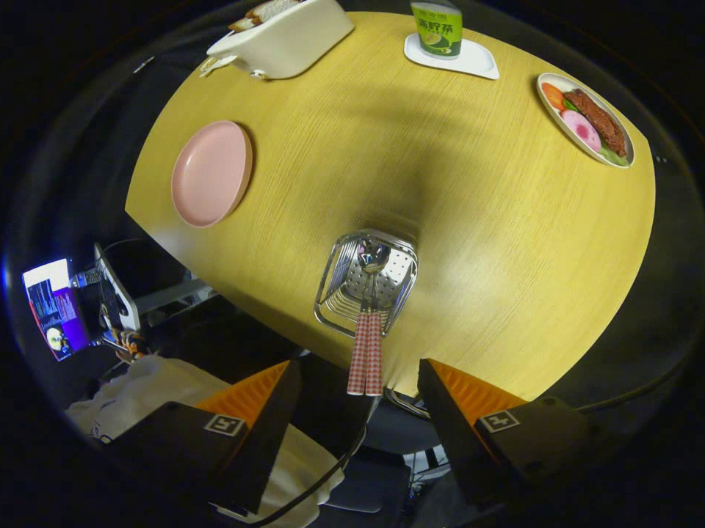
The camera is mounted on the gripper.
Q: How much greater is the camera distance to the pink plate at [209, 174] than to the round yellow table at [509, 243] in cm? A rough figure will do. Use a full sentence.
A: The front-to-back separation from the round yellow table at [509, 243] back to the pink plate at [209, 174] is 10 cm.
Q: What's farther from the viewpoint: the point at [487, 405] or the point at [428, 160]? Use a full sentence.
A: Of the point at [487, 405] and the point at [428, 160], the one with the larger depth is the point at [428, 160].
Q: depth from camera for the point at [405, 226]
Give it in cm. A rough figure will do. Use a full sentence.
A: The scene depth at the point at [405, 226] is 28 cm.
